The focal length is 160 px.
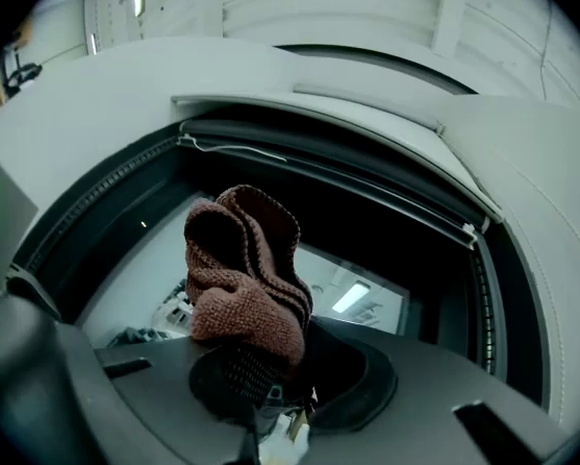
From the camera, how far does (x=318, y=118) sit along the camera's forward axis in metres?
0.208

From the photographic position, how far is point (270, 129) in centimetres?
26.1

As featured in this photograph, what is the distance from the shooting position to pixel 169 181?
14.80 inches

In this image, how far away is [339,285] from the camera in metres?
0.362

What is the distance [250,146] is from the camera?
270 mm

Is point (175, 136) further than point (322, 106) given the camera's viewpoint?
Yes

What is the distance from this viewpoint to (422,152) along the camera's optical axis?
0.535ft

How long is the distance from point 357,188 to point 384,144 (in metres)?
0.075

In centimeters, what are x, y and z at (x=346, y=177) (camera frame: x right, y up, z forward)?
(7.9, 7.8, 21.0)

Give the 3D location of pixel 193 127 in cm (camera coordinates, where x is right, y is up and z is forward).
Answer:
(-25.4, 27.5, 33.9)

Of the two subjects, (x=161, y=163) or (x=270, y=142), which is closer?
(x=270, y=142)

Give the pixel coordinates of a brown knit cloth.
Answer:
[245, 280]

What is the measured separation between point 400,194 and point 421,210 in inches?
1.42

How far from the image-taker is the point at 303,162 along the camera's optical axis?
0.758 ft

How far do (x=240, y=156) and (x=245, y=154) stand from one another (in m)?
0.012

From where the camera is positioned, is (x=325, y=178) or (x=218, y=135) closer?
(x=325, y=178)

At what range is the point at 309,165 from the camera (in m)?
0.228

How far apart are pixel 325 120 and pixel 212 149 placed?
0.226 meters
